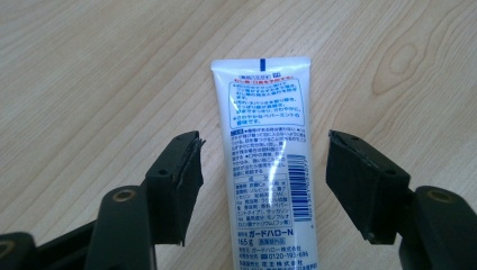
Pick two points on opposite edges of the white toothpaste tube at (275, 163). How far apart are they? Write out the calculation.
Physical size ≈ 4.3 cm
Edges: (228, 165), (311, 162)
Apparent size = √((311 - 228)² + (165 - 162)²) = 83 px
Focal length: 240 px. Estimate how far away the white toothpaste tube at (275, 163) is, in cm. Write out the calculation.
Depth = focal length · physical size / apparent size = 240 · 4.3 / 83 = 12.4 cm
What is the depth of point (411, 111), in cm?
15.0
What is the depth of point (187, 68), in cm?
16.1
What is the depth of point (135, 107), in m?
0.157
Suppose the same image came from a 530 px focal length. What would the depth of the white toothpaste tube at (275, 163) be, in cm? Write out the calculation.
Depth = focal length · physical size / apparent size = 530 · 4.3 / 83 = 27.5 cm
